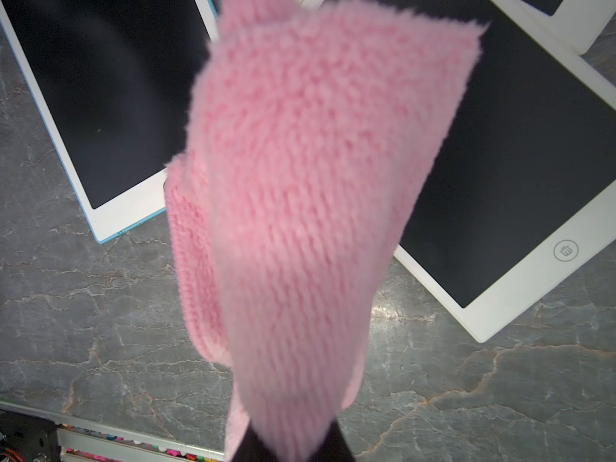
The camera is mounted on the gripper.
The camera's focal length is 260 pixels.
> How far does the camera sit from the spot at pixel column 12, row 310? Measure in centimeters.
about 26.1 centimeters
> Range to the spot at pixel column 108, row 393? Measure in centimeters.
about 26.1 centimeters
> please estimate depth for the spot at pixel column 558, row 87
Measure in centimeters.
about 17.2 centimeters
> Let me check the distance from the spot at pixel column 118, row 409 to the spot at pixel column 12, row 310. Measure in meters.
about 0.157 meters
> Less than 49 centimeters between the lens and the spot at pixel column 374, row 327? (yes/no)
yes
